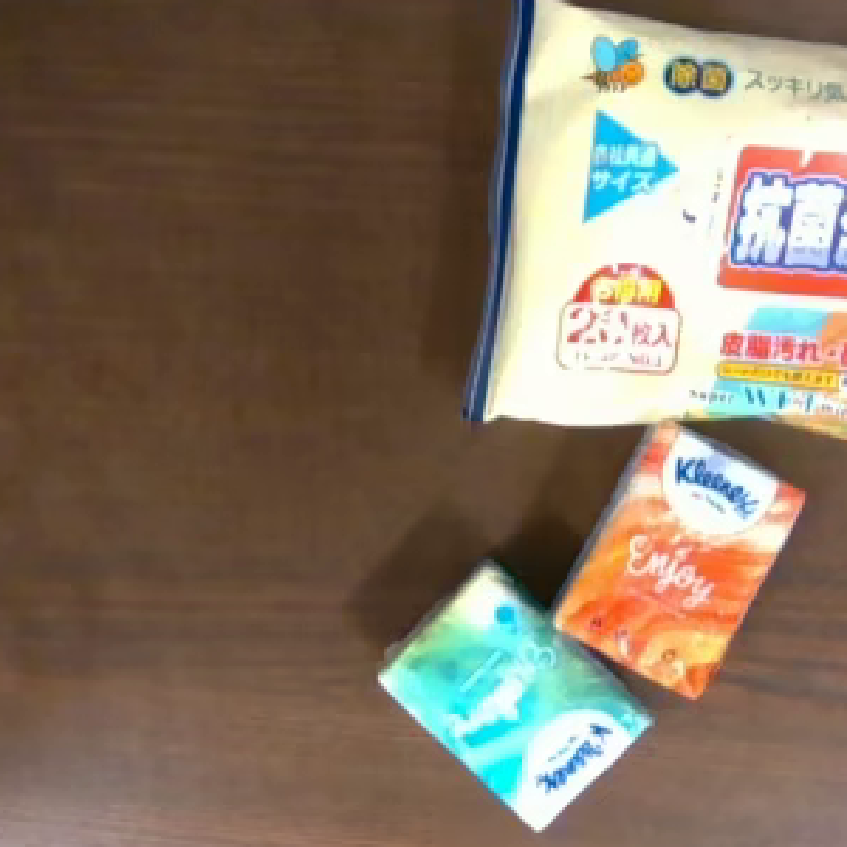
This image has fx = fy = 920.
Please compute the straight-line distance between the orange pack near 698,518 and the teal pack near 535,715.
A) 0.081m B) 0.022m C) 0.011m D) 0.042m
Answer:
A
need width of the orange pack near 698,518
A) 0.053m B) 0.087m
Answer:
A
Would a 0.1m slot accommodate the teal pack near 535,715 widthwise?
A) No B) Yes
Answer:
B
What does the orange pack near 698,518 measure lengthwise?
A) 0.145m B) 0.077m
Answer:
B
